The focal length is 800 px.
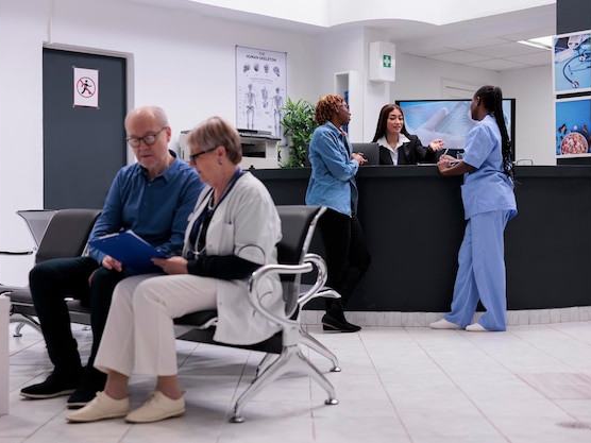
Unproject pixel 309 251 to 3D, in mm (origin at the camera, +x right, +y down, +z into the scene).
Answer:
(98, 203, 5460)

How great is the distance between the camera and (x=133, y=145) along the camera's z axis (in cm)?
314

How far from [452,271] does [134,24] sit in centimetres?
418

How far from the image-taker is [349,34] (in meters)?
9.00

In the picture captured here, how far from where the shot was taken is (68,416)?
280 centimetres

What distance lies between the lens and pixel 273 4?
27.1 ft

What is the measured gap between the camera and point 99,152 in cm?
752

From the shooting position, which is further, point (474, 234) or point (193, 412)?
point (474, 234)

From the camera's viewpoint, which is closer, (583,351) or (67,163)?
(583,351)

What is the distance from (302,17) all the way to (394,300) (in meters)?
4.29

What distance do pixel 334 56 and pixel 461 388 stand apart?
6.39m

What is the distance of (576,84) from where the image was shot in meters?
5.78

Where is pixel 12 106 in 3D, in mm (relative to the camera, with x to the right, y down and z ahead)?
(-2418, -980, 6833)

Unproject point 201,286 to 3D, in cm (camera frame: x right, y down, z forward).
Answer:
(-33, 23, 283)

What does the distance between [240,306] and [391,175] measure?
2584mm

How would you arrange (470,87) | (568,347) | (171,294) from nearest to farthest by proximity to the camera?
(171,294) → (568,347) → (470,87)

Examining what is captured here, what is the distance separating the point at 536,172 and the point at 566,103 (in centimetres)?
82

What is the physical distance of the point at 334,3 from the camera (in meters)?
8.77

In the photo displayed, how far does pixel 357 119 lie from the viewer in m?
8.97

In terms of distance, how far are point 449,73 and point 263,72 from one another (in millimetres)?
3412

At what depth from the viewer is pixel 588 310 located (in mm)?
5575

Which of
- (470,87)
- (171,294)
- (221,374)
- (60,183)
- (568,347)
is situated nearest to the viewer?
(171,294)

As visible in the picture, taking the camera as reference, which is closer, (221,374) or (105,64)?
(221,374)
